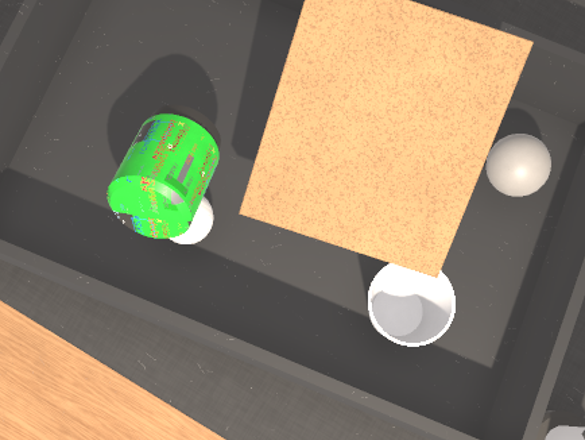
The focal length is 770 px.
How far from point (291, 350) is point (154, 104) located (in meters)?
0.31

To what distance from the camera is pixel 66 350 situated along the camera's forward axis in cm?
156.2

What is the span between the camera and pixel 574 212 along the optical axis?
2.664 feet

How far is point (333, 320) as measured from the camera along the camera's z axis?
32.16 inches

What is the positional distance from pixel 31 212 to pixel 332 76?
0.37 metres

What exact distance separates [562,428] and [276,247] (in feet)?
1.12

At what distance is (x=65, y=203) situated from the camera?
83.0 cm

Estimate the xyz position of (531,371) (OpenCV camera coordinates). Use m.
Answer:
(0.229, 0.145, 0.735)

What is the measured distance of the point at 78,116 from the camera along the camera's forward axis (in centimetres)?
85.3

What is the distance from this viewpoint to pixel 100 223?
0.83 meters

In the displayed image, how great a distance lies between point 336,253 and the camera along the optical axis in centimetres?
83.4

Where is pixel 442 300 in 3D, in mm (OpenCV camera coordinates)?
(151, 81, 772)

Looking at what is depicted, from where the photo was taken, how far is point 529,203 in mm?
859

